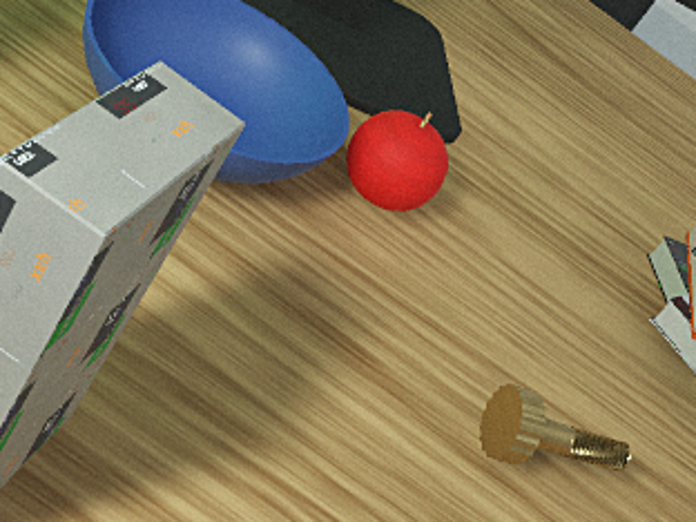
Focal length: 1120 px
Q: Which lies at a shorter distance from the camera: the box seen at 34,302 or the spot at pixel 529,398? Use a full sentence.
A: Of the box seen at 34,302 and the spot at pixel 529,398, the one in front from the camera's view is the box seen at 34,302.
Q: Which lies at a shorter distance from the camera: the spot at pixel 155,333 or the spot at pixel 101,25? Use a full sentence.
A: Of the spot at pixel 155,333 and the spot at pixel 101,25, the one in front from the camera's view is the spot at pixel 155,333.
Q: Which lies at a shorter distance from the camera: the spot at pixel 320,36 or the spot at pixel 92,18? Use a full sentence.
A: Of the spot at pixel 320,36 and the spot at pixel 92,18, the one in front from the camera's view is the spot at pixel 92,18.
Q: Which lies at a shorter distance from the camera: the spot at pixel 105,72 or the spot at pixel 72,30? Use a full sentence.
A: Of the spot at pixel 105,72 and the spot at pixel 72,30, the one in front from the camera's view is the spot at pixel 105,72.
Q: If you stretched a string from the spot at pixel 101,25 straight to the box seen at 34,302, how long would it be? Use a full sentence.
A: The spot at pixel 101,25 and the box seen at 34,302 are 33.0 cm apart.
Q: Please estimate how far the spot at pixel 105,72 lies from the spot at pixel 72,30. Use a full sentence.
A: The distance of the spot at pixel 105,72 from the spot at pixel 72,30 is about 10.8 cm.
